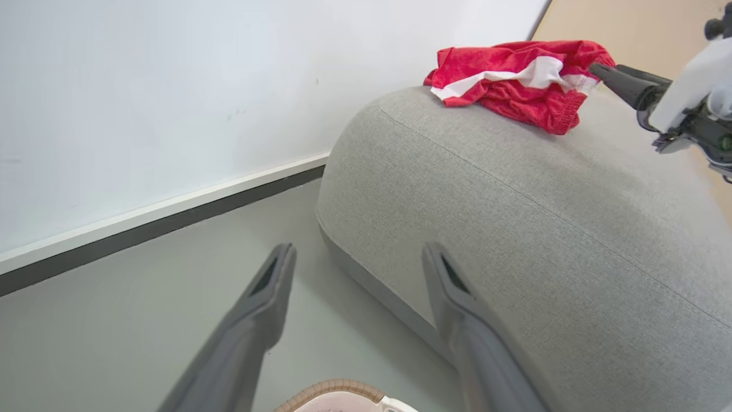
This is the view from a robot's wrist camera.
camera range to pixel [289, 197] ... 748 millimetres.
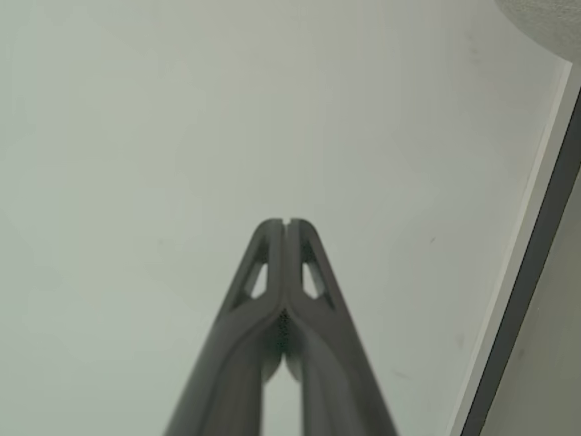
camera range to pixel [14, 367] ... 819 millimetres.
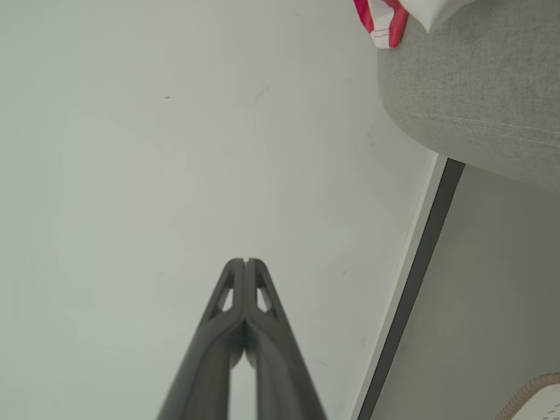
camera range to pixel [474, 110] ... 244 millimetres.
